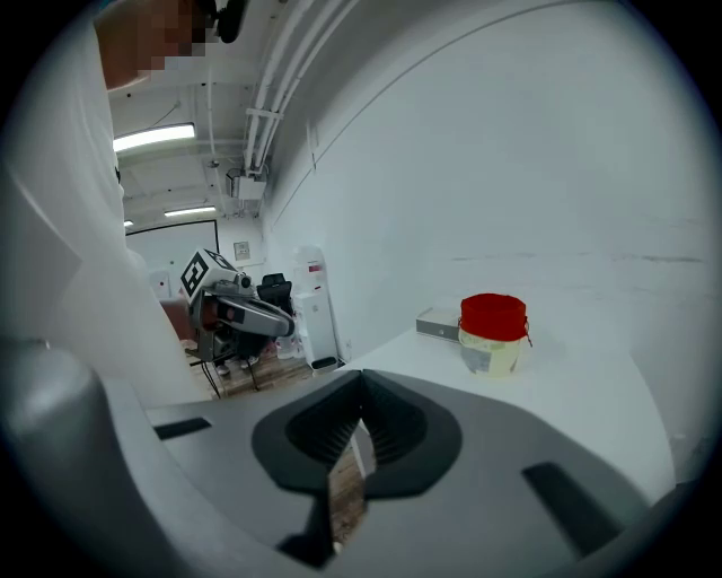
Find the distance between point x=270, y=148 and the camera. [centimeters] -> 224.3 cm
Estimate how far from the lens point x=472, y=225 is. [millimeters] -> 576 mm
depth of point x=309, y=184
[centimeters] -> 158.9 cm
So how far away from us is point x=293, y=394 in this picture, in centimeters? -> 7.2 cm
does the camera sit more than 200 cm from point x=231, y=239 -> yes
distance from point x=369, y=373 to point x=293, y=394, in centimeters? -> 4.6 cm
